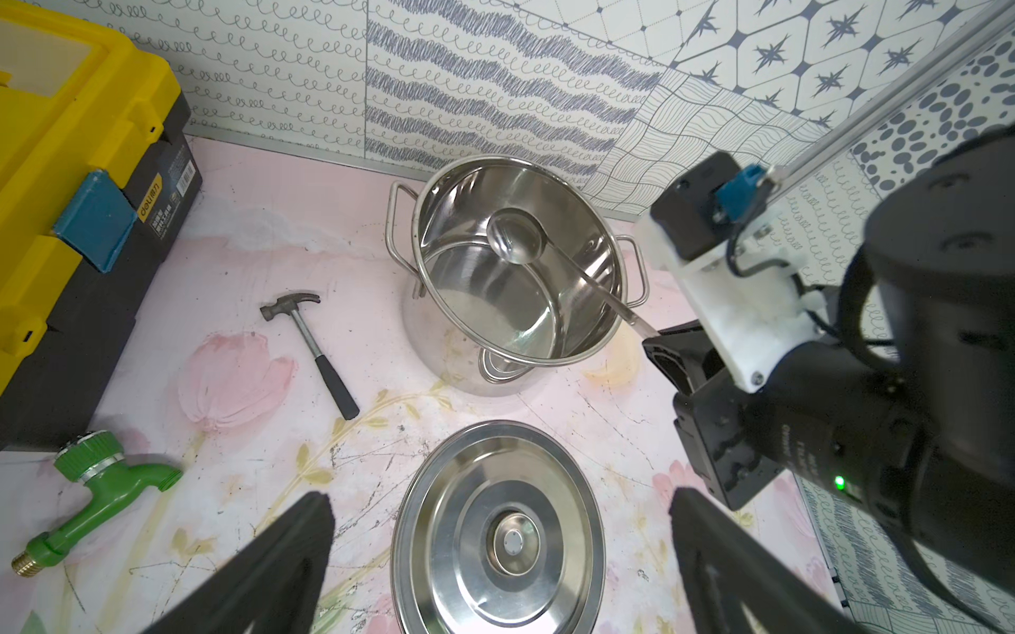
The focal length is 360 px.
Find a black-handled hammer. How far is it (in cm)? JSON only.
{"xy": [287, 302], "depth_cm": 44.2}
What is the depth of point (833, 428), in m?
0.132
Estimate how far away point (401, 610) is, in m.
0.368
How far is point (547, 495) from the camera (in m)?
0.457
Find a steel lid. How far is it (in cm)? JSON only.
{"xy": [498, 556], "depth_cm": 40.4}
